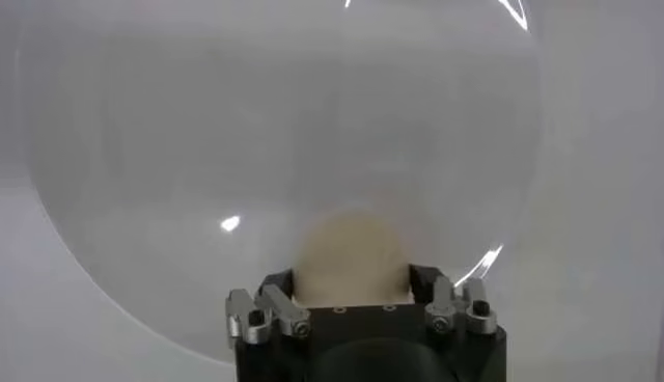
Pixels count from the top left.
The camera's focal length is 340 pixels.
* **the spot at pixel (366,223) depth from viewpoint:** 23.7 centimetres.
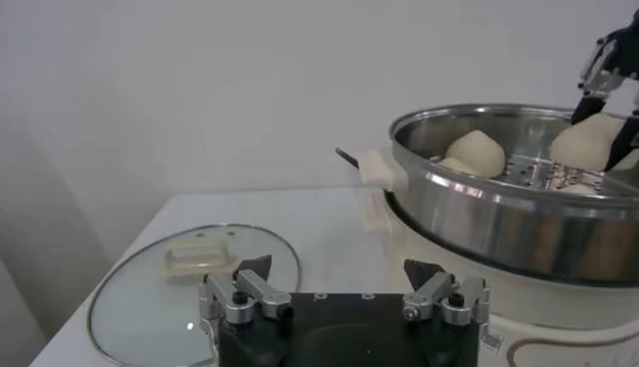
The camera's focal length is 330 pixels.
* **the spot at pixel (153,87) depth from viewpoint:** 61.0 centimetres.
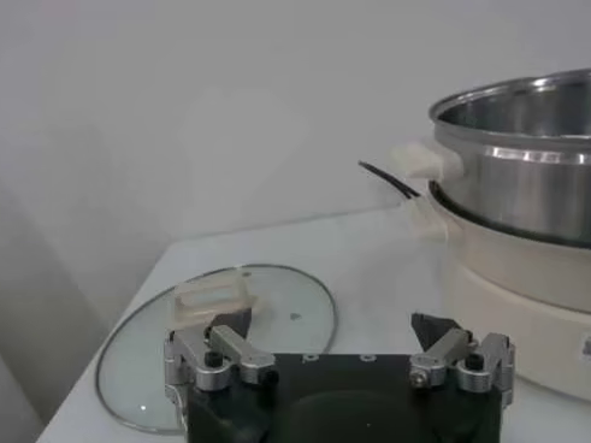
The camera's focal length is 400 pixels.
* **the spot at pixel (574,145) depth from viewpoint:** 22.6 centimetres.
